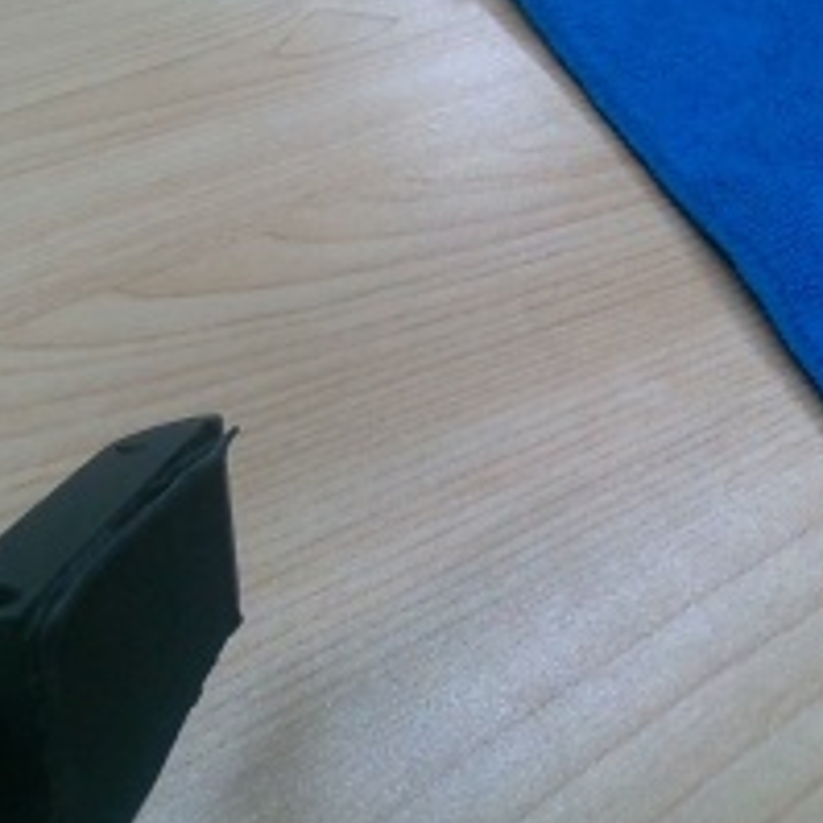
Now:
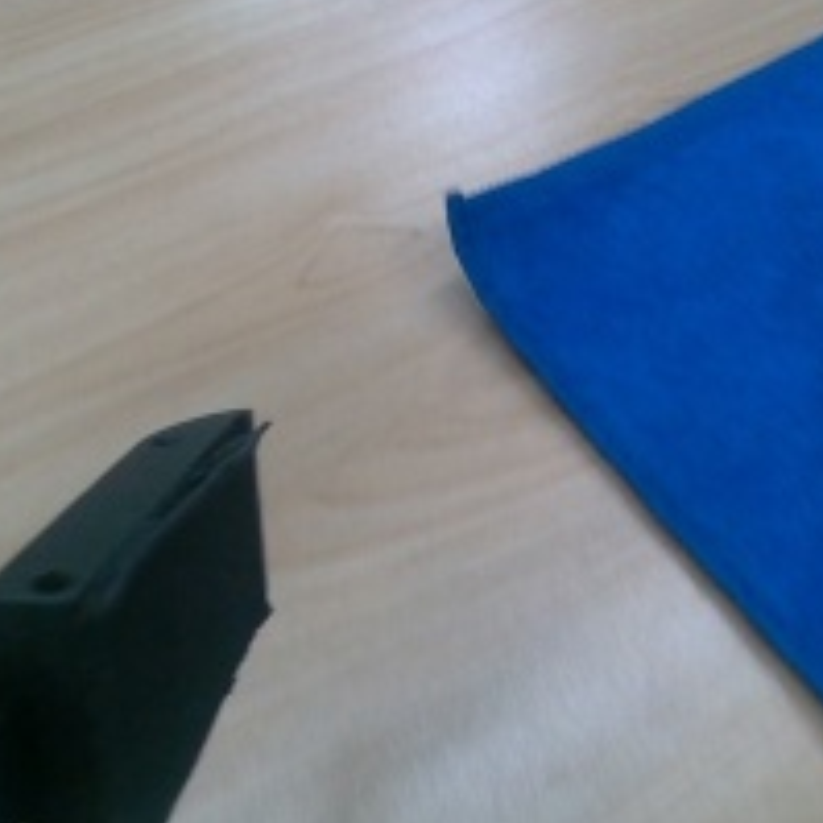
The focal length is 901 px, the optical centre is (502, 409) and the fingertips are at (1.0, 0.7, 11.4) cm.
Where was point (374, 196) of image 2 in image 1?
out of view
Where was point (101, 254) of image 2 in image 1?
[74, 14]
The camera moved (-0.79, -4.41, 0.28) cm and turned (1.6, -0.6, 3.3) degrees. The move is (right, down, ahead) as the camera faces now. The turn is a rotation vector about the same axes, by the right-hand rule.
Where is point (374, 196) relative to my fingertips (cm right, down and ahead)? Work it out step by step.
In image 1: out of view, so can't triangulate
Estimated depth: about 22.2 cm
Right of the camera = (x - centre x) * depth / focal length = (374 - 502) * 22.2 / 901 = -3.2 cm
Down from the camera = (y - centre y) * depth / focal length = (196 - 409) * 22.2 / 901 = -5.2 cm
From the fingertips = (right, down, depth) - fingertips = (-3.2, -5.2, 22.2) - (1.0, 0.7, 11.4) = (-4.2, -5.9, 10.8) cm
Would closing now pinch that exact spot? no
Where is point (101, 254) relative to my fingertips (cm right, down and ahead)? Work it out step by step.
In image 1: (74, 14)
Lens distortion: small
Without the rotation = (74, 14) rotated by (-1.6, 0.6, -3.3) degrees = (69, 70)
Shift in y = 70 - 254 = -184 px
Pixels from centre = 70 - 409 = -339 px
Depth = (focal length * move down - pixels from centre * move ahead) / shift = (901 * (-4.41) - (-339) * 0.28) / (-184) = (-3973.41 - (-94.92)) / (-184) = -3878.49 / (-184) = 21.1 cm
Right of the camera = (x - centre x) * depth / focal length = (101 - 502) * 21.1 / 901 = -9.4 cm
Down from the camera = (y - centre y) * depth / focal length = (254 - 409) * 21.1 / 901 = -3.6 cm
From the fingertips = (right, down, depth) - fingertips = (-9.4, -3.6, 21.1) - (1.0, 0.7, 11.4) = (-10.4, -4.3, 9.7) cm
Would closing now pinch that exact spot? no
